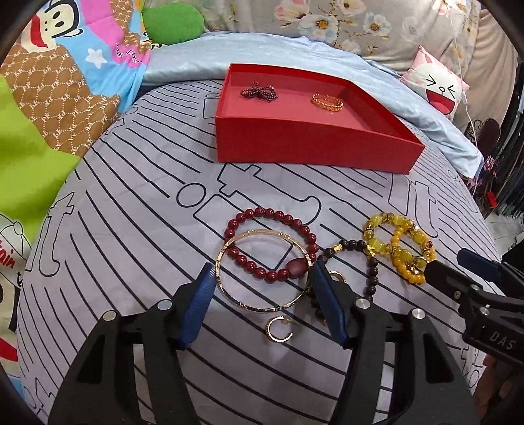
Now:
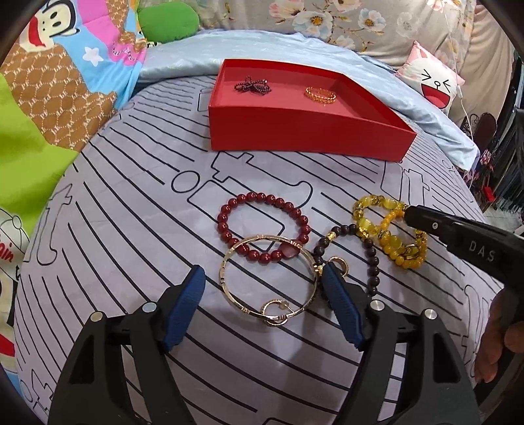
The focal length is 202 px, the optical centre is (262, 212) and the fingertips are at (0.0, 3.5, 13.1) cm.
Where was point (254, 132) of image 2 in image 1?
[262, 144]
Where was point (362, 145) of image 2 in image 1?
[371, 157]
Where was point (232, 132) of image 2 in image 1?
[238, 143]
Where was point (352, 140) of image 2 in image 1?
[360, 153]
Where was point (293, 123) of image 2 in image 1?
[301, 135]
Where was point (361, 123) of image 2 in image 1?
[369, 136]
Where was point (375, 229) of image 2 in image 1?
[387, 248]
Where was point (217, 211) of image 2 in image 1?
[224, 226]
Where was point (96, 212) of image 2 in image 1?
[98, 223]
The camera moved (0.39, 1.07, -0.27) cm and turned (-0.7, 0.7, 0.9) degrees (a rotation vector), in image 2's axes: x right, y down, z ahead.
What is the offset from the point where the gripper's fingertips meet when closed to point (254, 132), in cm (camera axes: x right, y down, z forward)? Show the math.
Same point in image 1: (262, 144)
Lens distortion: small
With the camera's turn undone = (262, 144) rotated by (0.7, -0.7, -0.9) degrees = (258, 141)
Shift in y = 141 - 132 = 9 px, too small to triangulate
Depth by eye ≈ 17.5 cm
Right of the camera ≈ -0.7 cm
Down from the camera ≈ -7.3 cm
Offset = (right, down, depth) - fingertips = (-0.7, -7.3, 17.5) - (0.0, 3.5, 13.1) = (-0.7, -10.8, 4.4) cm
Would closing now pinch that exact spot? no
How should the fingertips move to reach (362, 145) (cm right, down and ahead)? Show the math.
Same point in image 1: (371, 157)
Lens distortion: too large to triangulate
Depth by eye ≈ 19.4 cm
Right of the camera ≈ 11.1 cm
Down from the camera ≈ -7.4 cm
Offset = (right, down, depth) - fingertips = (11.1, -7.4, 19.4) - (0.0, 3.5, 13.1) = (11.1, -10.9, 6.3) cm
Would closing now pinch that exact spot? no
